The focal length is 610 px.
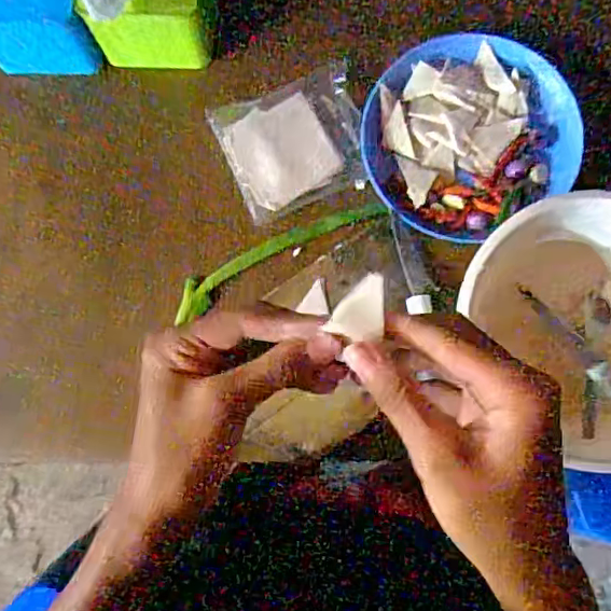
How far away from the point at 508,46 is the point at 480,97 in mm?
60

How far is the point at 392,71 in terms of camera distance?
663mm

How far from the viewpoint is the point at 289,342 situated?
278mm

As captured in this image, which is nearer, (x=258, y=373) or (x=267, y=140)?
(x=258, y=373)

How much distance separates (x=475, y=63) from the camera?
66.5 centimetres

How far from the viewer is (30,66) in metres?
0.687

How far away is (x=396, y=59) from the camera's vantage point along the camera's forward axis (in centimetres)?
66.8

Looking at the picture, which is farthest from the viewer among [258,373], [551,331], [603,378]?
[551,331]

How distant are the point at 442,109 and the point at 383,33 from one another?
10.5 centimetres

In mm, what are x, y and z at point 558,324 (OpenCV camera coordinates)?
(258, 20, 625)

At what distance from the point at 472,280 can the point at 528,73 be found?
0.258m

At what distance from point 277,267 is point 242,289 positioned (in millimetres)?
43

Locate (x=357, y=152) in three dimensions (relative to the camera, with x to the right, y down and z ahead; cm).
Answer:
(5.6, -16.6, 67.1)

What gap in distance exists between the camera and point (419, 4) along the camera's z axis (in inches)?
26.06

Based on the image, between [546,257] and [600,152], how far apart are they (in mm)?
114

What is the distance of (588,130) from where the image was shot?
24.65 inches

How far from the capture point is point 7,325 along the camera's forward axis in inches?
56.19

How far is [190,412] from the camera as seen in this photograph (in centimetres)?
27.1

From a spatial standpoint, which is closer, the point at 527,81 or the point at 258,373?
the point at 258,373

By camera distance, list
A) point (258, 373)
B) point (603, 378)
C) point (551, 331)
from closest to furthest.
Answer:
point (258, 373) < point (603, 378) < point (551, 331)

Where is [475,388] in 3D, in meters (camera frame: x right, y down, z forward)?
(0.072, 0.035, 0.259)

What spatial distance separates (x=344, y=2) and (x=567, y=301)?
15.37 inches

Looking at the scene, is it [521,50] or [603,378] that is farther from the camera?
[521,50]
